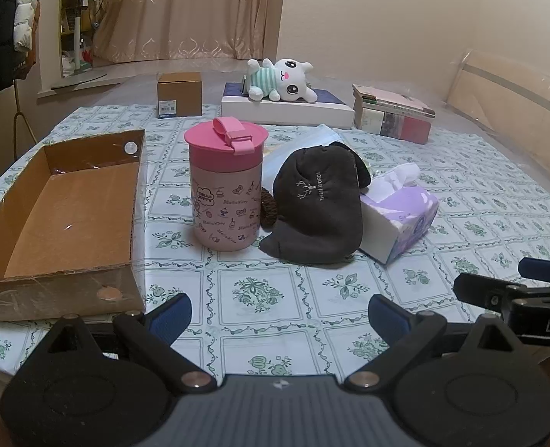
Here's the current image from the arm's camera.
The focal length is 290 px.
- Tell me: pixel [491, 139] or pixel [278, 24], which is nearer the camera?
- Pixel [491, 139].
- Measure how much further back pixel [126, 216] is relative to pixel [105, 400].
- 32.5 cm.
- In this photo, does pixel [311, 358] lie less than 20 cm from the point the shot was taken from?
- No.
- Range to pixel [91, 63]?
- 169.5 cm.
- Depth to pixel [215, 181], please.
- 29.4 cm.
- distance from pixel [491, 139] to pixel [215, 181]?
- 141.6 cm.
